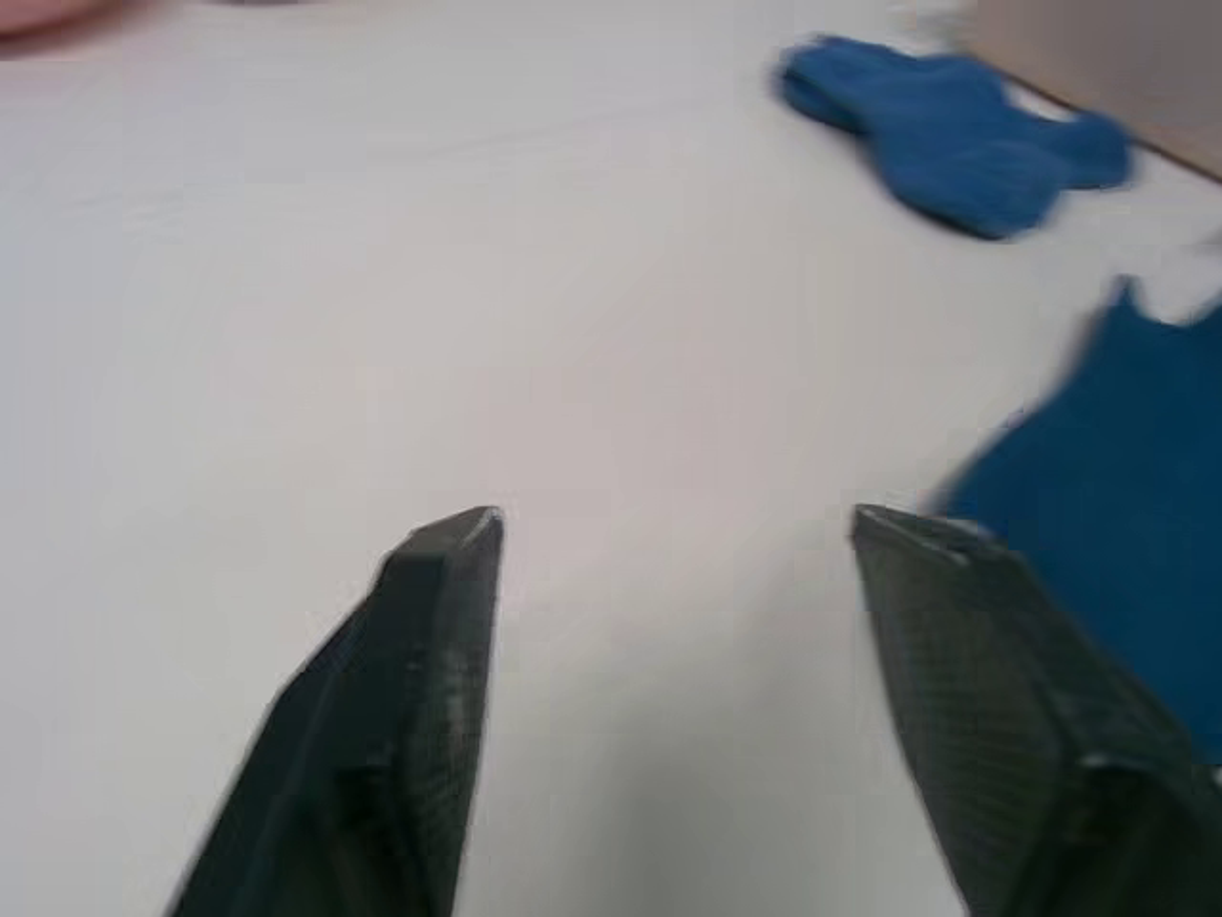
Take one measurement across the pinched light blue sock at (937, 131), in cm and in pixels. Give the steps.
Actual size ≈ 14.2 cm
Endpoints: (785, 65), (1065, 187)
Size in the image = √((1065 - 785)² + (187 - 65)²) = 305 px
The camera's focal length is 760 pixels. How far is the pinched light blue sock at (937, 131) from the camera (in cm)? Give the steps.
Depth = focal length × actual size / size in the image = 760 × 14.2 / 305 = 35.4 cm
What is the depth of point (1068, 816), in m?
0.056
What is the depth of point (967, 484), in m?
0.193
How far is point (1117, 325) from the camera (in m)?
0.255
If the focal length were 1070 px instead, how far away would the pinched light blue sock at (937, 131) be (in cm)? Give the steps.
Depth = focal length × actual size / size in the image = 1070 × 14.2 / 305 = 49.8 cm
